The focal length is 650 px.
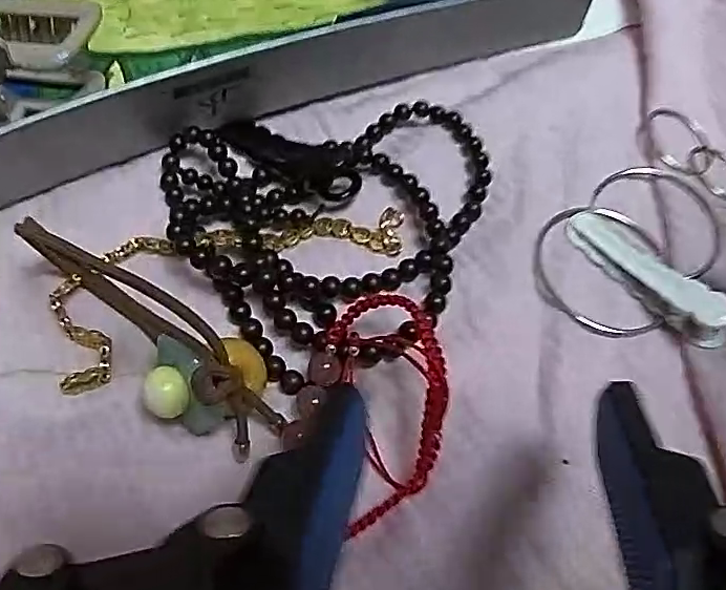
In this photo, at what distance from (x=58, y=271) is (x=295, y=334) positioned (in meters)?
0.070

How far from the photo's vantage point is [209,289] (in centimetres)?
16.8

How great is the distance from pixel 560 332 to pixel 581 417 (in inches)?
0.98

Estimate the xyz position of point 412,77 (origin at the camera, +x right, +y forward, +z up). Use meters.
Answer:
(0.016, 0.216, 0.076)

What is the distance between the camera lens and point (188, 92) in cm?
17.5

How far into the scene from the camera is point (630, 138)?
0.207 metres

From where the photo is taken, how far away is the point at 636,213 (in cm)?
18.9

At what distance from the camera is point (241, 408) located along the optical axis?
0.145 m

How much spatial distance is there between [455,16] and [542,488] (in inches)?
5.90

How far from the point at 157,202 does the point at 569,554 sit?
144 millimetres

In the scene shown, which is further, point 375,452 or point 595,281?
point 595,281

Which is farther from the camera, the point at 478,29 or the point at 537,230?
the point at 478,29

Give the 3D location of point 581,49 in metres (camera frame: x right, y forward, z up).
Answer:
(0.086, 0.233, 0.098)

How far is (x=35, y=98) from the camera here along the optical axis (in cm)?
18.1

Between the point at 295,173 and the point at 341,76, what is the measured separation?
3.9 cm

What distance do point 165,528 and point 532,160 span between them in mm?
152

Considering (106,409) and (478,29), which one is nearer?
(106,409)

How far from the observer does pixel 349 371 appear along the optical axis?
0.155 meters

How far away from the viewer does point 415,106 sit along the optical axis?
0.201 m

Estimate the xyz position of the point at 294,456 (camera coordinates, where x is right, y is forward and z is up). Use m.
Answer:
(-0.011, 0.099, -0.025)

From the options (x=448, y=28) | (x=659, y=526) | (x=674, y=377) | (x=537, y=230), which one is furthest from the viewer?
(x=448, y=28)

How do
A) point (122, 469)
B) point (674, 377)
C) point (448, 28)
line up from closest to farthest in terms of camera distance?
1. point (122, 469)
2. point (674, 377)
3. point (448, 28)

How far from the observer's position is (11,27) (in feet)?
0.602
